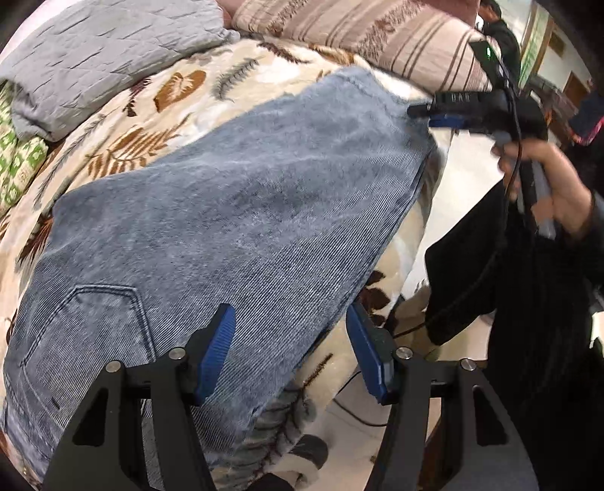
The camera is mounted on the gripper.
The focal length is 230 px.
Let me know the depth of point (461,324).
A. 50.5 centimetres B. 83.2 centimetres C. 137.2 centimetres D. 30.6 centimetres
D
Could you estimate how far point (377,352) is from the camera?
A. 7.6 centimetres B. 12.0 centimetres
A
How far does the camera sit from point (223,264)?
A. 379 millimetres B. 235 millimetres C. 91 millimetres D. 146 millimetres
D
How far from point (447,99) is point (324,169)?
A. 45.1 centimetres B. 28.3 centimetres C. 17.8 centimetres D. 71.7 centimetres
C
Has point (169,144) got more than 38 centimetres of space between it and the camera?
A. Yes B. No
B
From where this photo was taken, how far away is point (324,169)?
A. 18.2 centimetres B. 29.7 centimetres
A
